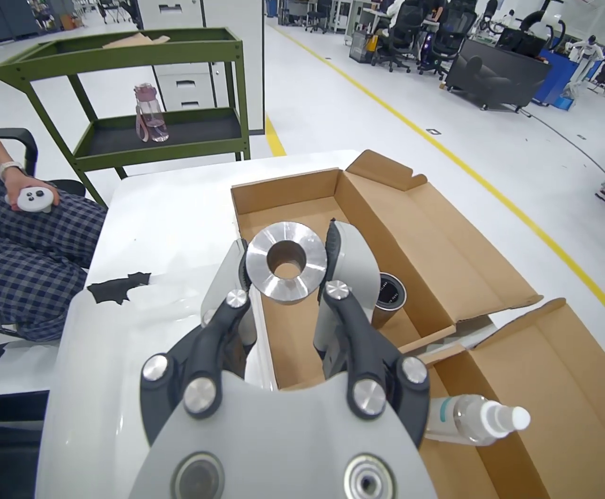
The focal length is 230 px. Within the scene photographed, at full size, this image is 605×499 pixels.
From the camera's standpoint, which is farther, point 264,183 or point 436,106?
point 436,106

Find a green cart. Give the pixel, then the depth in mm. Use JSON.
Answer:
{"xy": [141, 94], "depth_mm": 828}

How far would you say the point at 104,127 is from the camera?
965mm

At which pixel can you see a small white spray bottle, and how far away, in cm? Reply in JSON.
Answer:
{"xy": [467, 418], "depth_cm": 16.8}

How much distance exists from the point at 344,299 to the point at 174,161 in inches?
72.32

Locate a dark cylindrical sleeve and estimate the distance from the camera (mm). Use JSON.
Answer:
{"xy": [390, 297], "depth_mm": 286}

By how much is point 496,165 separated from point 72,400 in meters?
2.697

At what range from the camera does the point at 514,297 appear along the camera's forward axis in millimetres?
365

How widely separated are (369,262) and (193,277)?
22.2cm

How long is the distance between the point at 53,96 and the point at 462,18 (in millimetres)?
5626

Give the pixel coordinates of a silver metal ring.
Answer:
(287, 262)

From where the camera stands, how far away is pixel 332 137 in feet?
6.356

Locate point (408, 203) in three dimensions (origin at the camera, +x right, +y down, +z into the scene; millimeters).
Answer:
(242, -78, 476)

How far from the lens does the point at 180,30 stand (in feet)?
2.684

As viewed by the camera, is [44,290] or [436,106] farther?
[436,106]

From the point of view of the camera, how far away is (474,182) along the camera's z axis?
5.364ft

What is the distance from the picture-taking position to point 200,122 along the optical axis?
104.3 centimetres

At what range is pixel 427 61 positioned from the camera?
11.827ft

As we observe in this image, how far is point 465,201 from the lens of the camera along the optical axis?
147.4 centimetres

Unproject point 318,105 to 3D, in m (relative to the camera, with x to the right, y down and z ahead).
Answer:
(0.256, -1.436, 2.364)

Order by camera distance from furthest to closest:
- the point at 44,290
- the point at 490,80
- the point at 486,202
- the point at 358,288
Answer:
the point at 490,80 > the point at 486,202 > the point at 44,290 > the point at 358,288
